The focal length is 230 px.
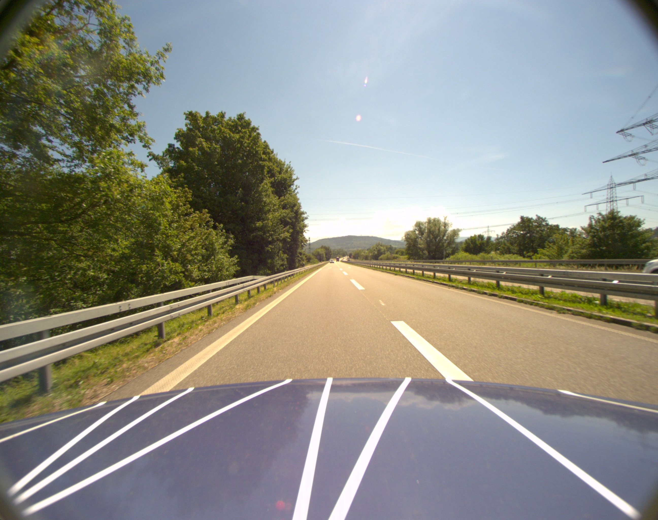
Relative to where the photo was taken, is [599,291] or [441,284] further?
[441,284]

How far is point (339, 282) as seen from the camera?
650 inches

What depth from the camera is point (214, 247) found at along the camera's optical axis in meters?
11.9

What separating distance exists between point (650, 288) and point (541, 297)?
2.75 metres

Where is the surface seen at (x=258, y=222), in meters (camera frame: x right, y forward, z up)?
(-5.97, 19.09, 3.34)

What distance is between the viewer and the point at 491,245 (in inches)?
2909

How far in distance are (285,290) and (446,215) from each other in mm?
72383

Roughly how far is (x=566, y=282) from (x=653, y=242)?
112ft

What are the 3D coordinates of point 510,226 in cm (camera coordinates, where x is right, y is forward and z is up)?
(4524, 5797, 905)

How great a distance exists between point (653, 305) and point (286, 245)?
23.0 m

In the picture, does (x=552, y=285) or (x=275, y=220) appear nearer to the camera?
(x=552, y=285)

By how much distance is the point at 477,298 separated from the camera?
9.16 m

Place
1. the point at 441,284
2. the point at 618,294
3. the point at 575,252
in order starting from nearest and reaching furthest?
1. the point at 618,294
2. the point at 441,284
3. the point at 575,252

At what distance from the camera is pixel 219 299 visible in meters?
6.98

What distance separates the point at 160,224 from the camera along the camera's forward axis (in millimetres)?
7705

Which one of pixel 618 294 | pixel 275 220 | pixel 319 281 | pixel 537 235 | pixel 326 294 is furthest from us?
pixel 537 235

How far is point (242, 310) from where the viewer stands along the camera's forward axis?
8138 millimetres

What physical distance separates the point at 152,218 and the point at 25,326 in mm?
6165

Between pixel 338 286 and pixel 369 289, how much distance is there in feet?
7.90

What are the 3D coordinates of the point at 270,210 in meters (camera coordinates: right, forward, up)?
(-5.15, 19.83, 4.44)

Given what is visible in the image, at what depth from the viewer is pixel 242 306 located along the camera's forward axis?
28.6 feet

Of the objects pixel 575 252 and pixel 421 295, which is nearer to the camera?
pixel 421 295

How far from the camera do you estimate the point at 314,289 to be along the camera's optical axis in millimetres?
13079
